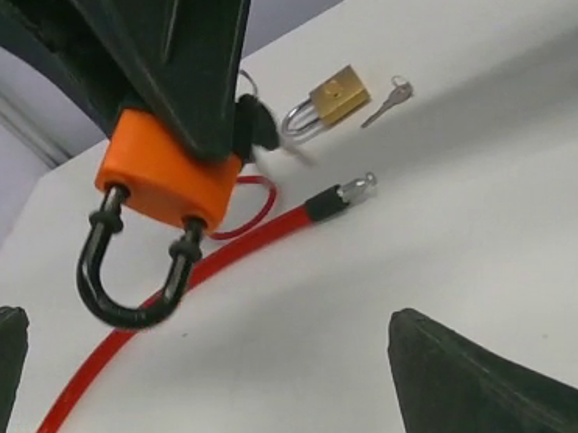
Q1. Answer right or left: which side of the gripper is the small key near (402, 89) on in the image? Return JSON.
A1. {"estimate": "right"}

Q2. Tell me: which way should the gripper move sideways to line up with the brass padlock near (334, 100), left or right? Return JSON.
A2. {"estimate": "right"}

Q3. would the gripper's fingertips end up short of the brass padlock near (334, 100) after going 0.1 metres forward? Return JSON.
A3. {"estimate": true}

